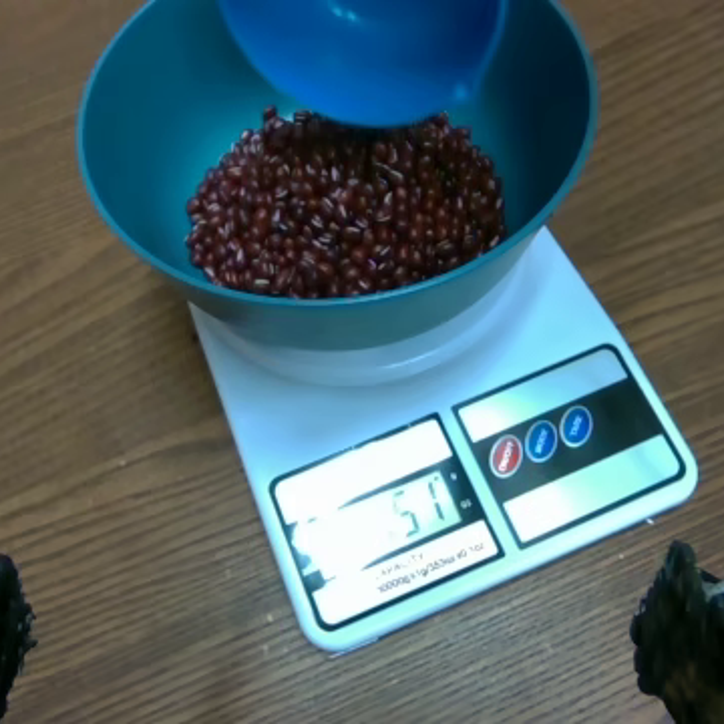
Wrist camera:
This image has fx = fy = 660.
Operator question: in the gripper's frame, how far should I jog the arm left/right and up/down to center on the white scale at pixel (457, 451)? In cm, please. right 4.1 cm / down 6.1 cm
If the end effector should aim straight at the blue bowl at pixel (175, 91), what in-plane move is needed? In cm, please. left 6.7 cm / up 5.6 cm
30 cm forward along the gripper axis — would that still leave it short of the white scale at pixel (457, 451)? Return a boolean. false
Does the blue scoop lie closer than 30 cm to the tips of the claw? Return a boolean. true
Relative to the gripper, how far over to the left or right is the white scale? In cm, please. right 4.1 cm
